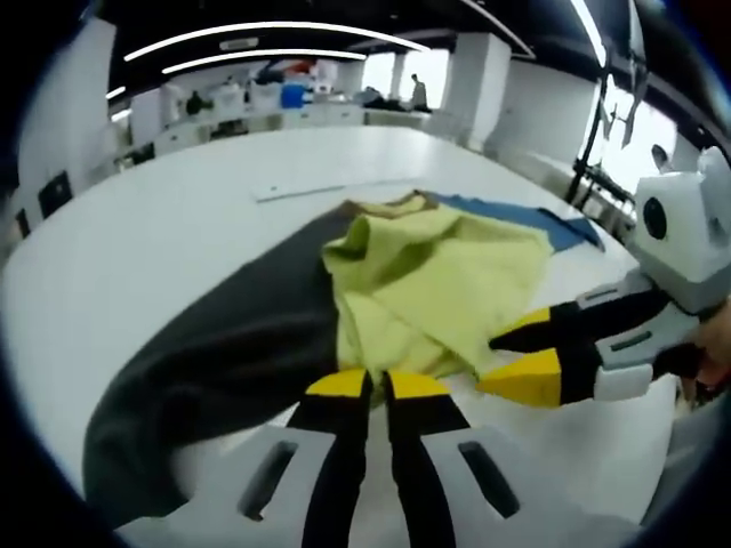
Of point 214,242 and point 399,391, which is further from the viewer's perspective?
point 214,242

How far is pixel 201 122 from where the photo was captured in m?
1.328

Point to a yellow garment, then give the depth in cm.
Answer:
(440,274), 17.9 cm

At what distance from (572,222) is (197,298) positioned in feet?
1.970

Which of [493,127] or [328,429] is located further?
[493,127]

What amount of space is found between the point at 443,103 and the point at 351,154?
448.4 cm

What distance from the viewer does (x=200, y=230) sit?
0.719 feet

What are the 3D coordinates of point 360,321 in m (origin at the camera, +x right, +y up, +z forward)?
(-0.008, -0.032, 0.144)

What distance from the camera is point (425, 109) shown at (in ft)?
10.817

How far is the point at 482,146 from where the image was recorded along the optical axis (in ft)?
9.876

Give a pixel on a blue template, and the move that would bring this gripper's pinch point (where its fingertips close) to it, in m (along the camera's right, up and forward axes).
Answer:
(548, 219), offset (0.335, 0.143, 0.244)

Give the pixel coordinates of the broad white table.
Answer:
[149, 240]

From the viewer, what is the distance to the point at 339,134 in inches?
26.83

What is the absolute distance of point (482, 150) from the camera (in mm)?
3025

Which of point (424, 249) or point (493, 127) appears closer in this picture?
point (424, 249)

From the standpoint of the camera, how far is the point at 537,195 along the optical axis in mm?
485

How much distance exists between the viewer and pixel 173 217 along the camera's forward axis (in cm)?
23.4

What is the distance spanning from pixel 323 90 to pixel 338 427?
218.27 inches

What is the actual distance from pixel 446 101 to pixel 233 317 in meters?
4.872

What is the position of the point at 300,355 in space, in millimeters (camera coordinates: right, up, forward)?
(-42, -50, 129)
